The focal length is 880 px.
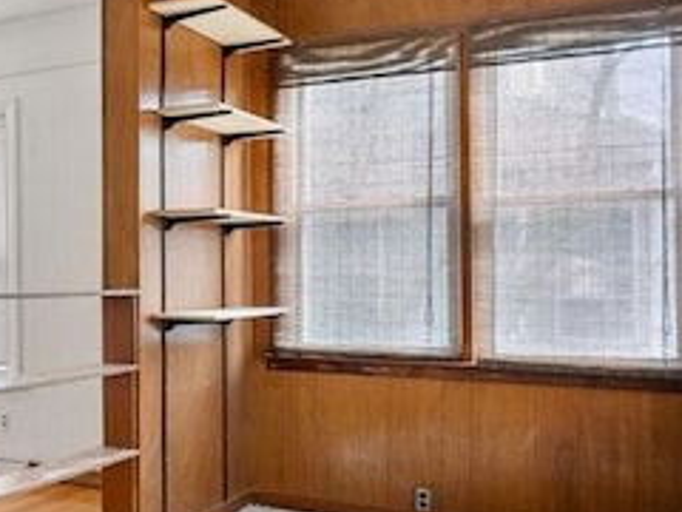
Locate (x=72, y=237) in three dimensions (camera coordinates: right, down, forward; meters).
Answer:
(-1.59, -0.11, 4.99)

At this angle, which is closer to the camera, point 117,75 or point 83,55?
point 117,75

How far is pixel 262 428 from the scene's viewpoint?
444cm

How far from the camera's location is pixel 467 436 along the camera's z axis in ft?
13.3

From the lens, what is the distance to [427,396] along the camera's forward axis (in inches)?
163

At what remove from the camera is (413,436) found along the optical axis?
4.15m

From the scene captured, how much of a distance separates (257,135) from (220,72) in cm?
37

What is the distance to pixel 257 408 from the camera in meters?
4.45

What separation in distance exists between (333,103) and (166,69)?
0.91 m

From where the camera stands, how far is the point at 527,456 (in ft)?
13.1

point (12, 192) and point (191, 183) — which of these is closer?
point (191, 183)

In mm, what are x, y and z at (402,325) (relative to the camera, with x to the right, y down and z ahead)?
(263, 324, 4184)

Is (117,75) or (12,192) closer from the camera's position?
(117,75)

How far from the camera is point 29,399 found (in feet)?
16.7

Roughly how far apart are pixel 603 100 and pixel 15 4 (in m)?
3.26

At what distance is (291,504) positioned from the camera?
14.3 feet

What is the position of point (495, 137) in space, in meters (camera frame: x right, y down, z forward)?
(0.67, -0.53, 4.03)

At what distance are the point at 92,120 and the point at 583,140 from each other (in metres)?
2.70

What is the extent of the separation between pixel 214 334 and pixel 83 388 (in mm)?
1219

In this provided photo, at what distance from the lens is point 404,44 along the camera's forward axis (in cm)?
415

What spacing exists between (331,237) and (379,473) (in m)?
1.14
